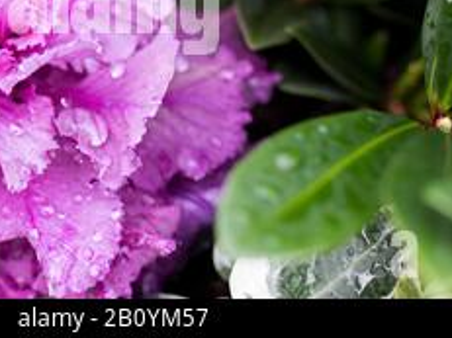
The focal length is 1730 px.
1. Estimate the distance that separates the purple ornamental cabbage @ column 16, row 94 and the glossy green leaf @ column 308, row 186. [centimeters]
~11.7 cm
2. How much distance separates the camera from the purple ornamental cabbage @ column 16, row 94, in centimeters?
~58.1 cm
3. Work out how far the variegated ivy leaf @ column 331, row 270 is from the camera's viewpoint. [centimeters]
~57.1 cm
4. Quick one: pixel column 143, row 227 or the glossy green leaf @ column 308, row 186, which is farther out from the camera?
Pixel column 143, row 227
5. Judging from the image, how far is the variegated ivy leaf @ column 331, row 270 from pixel column 143, row 227, in centimeters?
~6.7 cm
6. What's the length of the vector from pixel column 204, row 129 to pixel column 110, row 16, in centimeters?
~5.7 cm
7. From this vantage point, how far off is pixel column 4, row 129, in centimeters?
~56.2 cm
